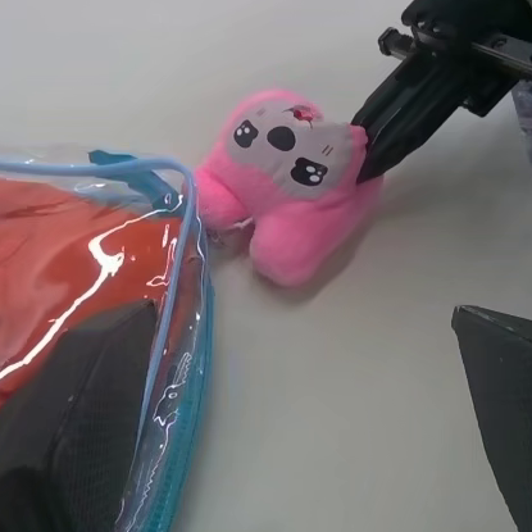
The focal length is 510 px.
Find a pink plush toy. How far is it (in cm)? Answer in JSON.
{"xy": [282, 167], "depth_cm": 24.5}
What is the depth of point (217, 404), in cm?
22.0
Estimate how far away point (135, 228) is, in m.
0.246
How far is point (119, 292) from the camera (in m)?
0.224
